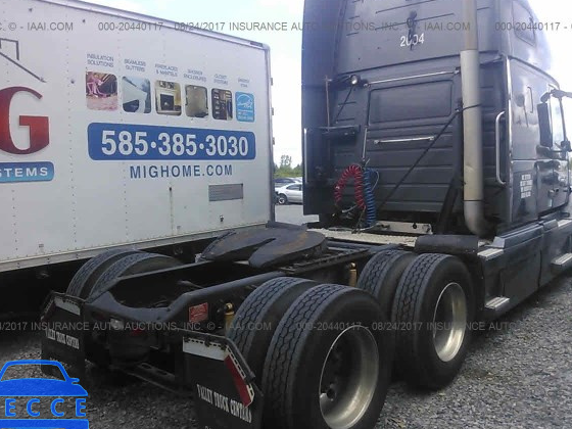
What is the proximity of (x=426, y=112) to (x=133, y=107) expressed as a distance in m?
3.07

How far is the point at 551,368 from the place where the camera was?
4.42 m

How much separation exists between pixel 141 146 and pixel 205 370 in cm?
361

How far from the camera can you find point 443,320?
14.5ft

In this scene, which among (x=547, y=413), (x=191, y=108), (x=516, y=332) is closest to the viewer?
(x=547, y=413)

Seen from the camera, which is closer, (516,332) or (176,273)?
(176,273)

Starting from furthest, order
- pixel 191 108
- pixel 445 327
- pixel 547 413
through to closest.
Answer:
pixel 191 108
pixel 445 327
pixel 547 413

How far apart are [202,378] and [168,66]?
424cm

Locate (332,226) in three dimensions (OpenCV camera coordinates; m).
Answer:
(0.53, 0.13, 6.20)

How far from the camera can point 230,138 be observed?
6.91 meters

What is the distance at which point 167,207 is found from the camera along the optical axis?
20.2 ft

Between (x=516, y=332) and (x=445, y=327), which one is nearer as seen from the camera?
(x=445, y=327)

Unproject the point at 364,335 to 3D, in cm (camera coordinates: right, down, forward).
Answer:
(48, 74, 333)

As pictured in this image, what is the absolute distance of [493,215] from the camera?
5228mm

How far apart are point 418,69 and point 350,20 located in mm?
1083

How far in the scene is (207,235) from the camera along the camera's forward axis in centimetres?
668

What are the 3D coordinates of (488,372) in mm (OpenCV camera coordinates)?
(1631, 1269, 4396)

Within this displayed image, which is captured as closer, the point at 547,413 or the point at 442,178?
the point at 547,413

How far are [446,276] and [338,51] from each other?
10.4ft

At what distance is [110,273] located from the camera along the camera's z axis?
4.25 meters

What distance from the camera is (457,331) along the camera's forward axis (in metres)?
4.45

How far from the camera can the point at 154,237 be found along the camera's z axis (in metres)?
6.05

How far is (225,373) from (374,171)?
11.9ft
